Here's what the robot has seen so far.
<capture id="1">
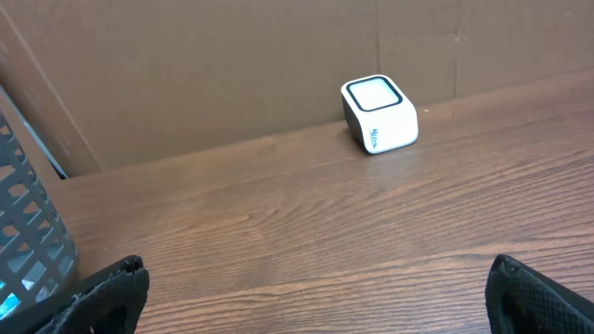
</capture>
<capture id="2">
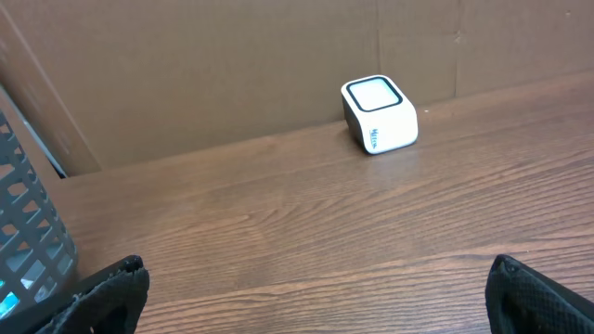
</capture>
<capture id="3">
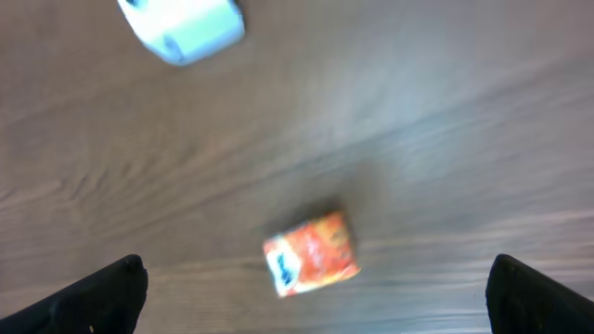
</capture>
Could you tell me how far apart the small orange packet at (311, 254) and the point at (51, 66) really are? That's roughly 37.9 cm.
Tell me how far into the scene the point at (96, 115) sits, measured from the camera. Close to 34.4 cm.
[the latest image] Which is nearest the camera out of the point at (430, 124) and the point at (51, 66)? That's the point at (430, 124).
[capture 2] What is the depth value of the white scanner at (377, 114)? It's about 45.5 cm away.
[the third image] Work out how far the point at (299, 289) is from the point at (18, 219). Estimated: 36.6 cm.
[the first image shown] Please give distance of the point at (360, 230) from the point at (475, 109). Around 36.0 cm, point to point.
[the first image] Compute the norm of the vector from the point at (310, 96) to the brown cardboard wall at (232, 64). My estimate is 16.4 cm.
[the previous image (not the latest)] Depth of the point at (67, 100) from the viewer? It's 63.0 cm away.
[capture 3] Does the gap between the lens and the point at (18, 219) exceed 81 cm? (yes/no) no
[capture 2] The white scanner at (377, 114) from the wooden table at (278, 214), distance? I'd say 21.1 cm.
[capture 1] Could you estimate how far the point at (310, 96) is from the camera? Looks like 61.1 cm.
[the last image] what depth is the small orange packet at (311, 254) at I'd estimate 26.2 cm.
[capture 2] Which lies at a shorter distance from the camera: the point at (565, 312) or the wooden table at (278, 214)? The point at (565, 312).
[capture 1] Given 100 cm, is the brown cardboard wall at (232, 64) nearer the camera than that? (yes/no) yes
